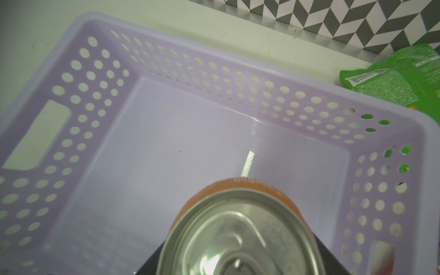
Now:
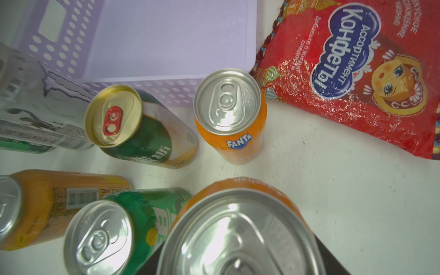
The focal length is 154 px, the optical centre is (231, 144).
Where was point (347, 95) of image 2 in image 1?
out of view
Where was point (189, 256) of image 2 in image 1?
moved
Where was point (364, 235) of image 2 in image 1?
out of view
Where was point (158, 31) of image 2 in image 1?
[202, 172]
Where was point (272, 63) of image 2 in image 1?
out of view
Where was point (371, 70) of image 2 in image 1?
out of view
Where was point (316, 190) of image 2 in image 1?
out of view
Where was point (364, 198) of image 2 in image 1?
out of view
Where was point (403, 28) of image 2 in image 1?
out of view
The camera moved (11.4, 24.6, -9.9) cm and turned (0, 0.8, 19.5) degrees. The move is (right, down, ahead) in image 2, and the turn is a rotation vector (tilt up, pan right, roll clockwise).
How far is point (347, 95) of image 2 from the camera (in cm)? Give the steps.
Same point in image 1: out of view, so can't triangulate
Estimated depth ≈ 19.3 cm
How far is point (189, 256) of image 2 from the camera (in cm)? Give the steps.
Same point in image 1: it moved, so can't triangulate
Estimated depth ≈ 6.8 cm
